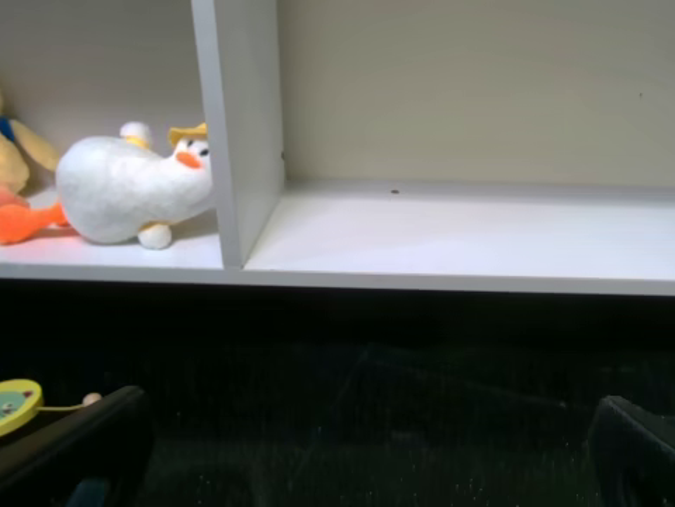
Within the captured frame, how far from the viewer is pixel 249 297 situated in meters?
0.454

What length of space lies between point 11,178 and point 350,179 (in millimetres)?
303

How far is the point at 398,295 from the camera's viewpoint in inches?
17.60

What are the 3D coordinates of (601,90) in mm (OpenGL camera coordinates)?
(256, 158, -429)

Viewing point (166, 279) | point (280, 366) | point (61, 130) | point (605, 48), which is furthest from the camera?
point (61, 130)

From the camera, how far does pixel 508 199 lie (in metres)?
0.441

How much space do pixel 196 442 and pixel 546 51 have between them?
43.9 cm

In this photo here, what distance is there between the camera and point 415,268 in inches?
12.59

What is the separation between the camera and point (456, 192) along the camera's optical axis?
457 millimetres

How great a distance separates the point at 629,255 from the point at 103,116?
48.2 cm

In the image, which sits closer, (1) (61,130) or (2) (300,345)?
(2) (300,345)

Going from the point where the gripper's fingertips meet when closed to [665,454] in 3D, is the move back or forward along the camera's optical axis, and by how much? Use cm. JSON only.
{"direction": "back", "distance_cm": 2.7}

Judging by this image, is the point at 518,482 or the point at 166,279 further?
the point at 166,279

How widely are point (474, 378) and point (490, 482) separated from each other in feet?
0.288

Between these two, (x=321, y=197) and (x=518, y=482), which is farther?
(x=321, y=197)

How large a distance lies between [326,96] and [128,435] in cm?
40.8

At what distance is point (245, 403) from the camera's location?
33.2cm

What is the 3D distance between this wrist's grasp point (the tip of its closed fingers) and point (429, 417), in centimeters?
23.5

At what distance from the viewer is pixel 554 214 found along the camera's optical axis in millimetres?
407

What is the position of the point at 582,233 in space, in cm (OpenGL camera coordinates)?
(20.7, 1.7, -37.3)

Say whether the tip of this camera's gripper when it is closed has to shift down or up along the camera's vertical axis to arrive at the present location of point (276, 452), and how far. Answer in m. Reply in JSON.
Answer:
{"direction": "down", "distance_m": 0.095}

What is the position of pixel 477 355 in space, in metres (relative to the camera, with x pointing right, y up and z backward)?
(0.114, -0.083, -0.365)

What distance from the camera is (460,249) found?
1.130 feet

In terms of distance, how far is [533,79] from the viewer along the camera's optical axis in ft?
1.408

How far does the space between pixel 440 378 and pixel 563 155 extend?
274 millimetres

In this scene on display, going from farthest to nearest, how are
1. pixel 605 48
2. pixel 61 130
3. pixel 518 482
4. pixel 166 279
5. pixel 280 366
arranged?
pixel 61 130 → pixel 605 48 → pixel 280 366 → pixel 166 279 → pixel 518 482

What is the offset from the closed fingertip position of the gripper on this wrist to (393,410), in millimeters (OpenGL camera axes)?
(32, -79, -221)
